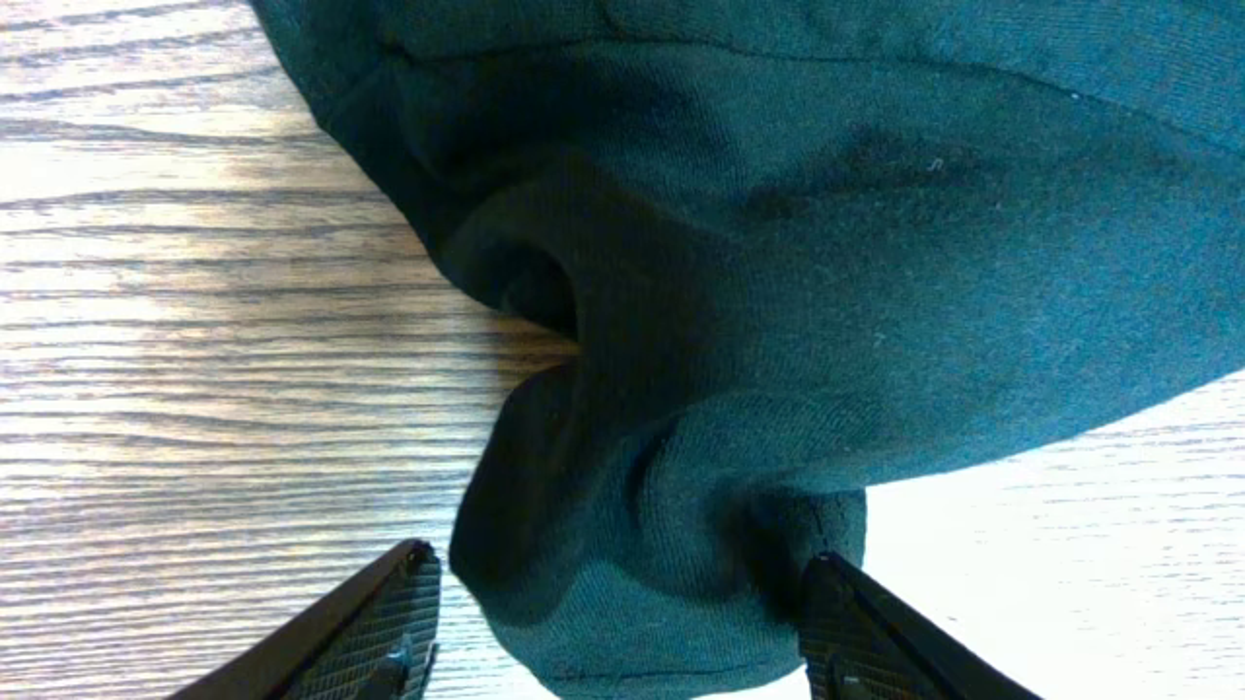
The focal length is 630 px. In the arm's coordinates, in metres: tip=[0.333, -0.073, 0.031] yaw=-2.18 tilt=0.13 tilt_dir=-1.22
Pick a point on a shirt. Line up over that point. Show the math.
Shirt: pixel (642, 564)
Going straight down, the gripper lands at: (615, 568)
Gap right in the image ≈ 0.004 m
Gap up in the image ≈ -0.001 m
Image right, in the arm's axes = (cos(yaw), sin(yaw)) = (cos(-2.18), sin(-2.18)) = (-0.572, -0.820)
Image up, in the arm's axes = (-sin(yaw), cos(yaw)) = (0.820, -0.572)
Move = gap right × image right + gap up × image up = 0.004 × (-0.572, -0.820) + (-0.001) × (0.820, -0.572) = (-0.003, -0.003) m
Goal = tip + move = (0.333, -0.073) + (-0.003, -0.003) = (0.330, -0.076) m
Length of the move = √((-0.003)² + (-0.003)²) = 0.004 m
Lined up before moving (within 0.02 m)? 0.004 < 0.02, so yes
